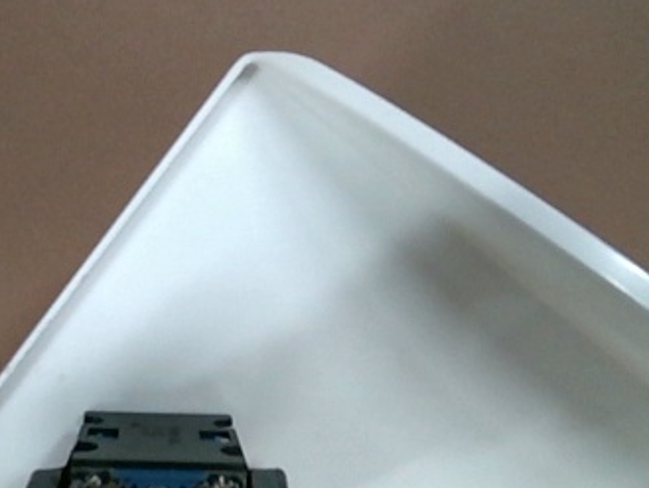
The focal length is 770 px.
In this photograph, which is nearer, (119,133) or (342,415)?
(342,415)

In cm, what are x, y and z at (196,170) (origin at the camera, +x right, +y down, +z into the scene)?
(-2.6, -1.5, 15.5)

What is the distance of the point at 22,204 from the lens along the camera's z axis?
0.928 ft

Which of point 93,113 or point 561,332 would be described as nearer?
point 561,332

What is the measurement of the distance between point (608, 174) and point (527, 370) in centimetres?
19.5

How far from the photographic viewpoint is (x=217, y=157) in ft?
0.508

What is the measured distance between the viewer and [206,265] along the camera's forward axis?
0.158 metres

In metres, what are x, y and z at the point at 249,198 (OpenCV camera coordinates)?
(-0.016, -0.009, 0.157)

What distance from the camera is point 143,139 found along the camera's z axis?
29.1 centimetres

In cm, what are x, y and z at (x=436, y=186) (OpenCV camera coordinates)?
(2.1, -1.1, 15.3)

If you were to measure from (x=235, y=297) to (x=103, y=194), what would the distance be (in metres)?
0.150

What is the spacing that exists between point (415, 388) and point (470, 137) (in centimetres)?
17.6

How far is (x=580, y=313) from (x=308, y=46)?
0.175 m

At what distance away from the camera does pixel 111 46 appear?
0.283 metres

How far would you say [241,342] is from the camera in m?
0.162

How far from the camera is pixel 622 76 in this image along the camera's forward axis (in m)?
0.335

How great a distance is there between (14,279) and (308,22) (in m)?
0.153

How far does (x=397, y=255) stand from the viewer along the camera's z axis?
0.161m

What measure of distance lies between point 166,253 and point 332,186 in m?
0.037

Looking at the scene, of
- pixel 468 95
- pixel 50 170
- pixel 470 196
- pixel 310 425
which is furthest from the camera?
pixel 468 95

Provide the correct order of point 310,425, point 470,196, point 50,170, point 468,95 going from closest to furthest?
1. point 470,196
2. point 310,425
3. point 50,170
4. point 468,95

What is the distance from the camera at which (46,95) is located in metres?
0.280
